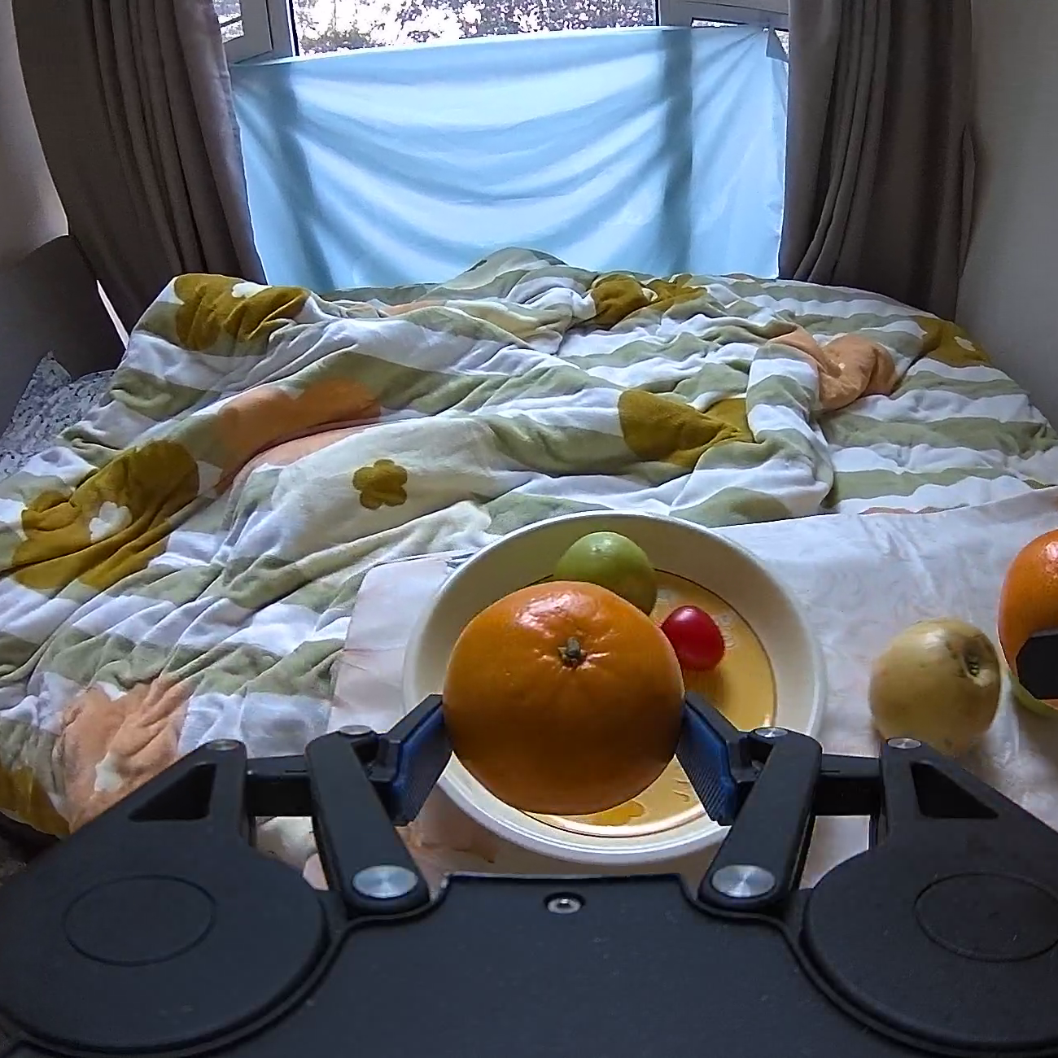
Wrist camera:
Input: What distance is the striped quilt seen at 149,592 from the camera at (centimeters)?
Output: about 61.5 centimeters
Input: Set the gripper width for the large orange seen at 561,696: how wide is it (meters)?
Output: about 0.049 meters
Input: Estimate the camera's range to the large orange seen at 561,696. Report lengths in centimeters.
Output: about 11.4 centimeters
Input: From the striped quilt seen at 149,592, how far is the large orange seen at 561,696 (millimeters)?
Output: about 711 millimeters
